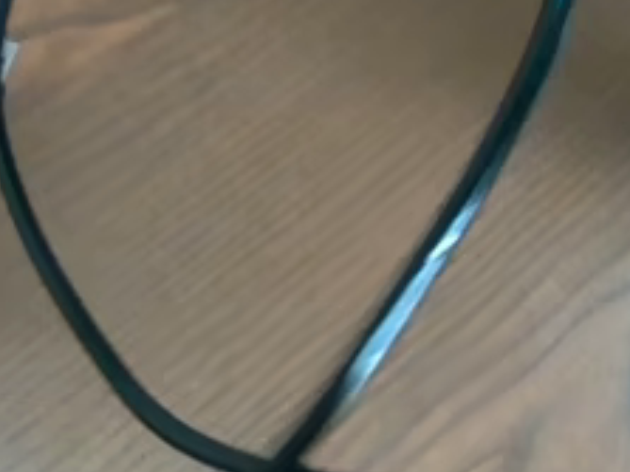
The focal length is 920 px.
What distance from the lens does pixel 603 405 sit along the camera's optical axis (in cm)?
34.5

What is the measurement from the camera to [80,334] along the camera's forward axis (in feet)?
0.821

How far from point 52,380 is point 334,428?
91 mm

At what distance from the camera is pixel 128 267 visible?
0.262m

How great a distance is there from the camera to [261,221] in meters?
0.289

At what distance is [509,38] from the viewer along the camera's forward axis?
360 millimetres

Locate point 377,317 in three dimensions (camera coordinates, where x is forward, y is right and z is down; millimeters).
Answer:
(303, 19, 26)

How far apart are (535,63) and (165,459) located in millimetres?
207

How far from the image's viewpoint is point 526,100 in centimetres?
35.8

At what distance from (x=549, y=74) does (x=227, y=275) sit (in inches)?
6.29

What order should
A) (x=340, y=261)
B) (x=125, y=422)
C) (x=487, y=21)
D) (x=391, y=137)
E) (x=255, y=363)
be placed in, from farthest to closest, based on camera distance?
(x=487, y=21) → (x=391, y=137) → (x=340, y=261) → (x=255, y=363) → (x=125, y=422)

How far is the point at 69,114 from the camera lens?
0.262 m

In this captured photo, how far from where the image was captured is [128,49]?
0.909ft

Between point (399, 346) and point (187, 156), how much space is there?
0.303 ft

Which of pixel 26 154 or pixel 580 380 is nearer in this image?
pixel 26 154

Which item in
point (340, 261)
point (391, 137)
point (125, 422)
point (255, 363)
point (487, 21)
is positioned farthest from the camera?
point (487, 21)

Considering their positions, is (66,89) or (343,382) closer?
(66,89)

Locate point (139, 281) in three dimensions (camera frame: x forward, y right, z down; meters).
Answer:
(0.263, -0.051, 0.013)

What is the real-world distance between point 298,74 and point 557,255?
0.117m

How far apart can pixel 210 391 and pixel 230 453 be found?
0.062 feet

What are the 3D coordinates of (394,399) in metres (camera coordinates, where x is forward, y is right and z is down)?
(0.300, 0.024, 0.052)

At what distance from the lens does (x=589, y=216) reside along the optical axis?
362 mm

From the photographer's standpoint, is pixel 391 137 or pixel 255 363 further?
pixel 391 137
